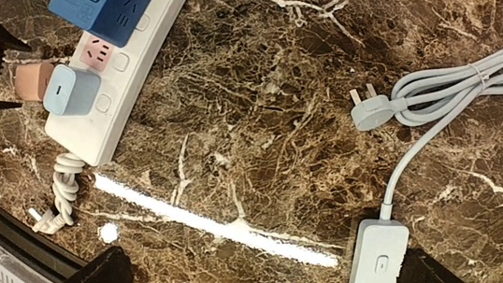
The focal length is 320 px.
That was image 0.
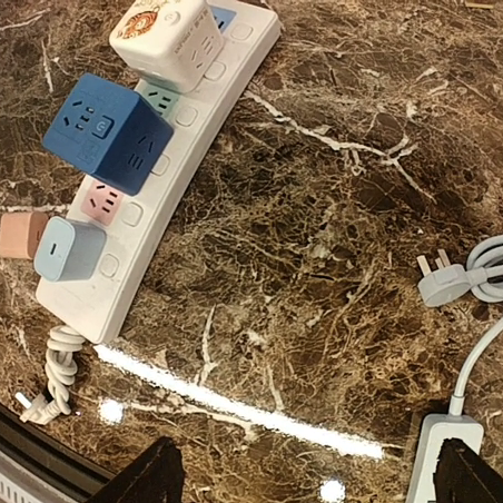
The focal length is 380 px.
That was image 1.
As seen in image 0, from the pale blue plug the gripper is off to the right.
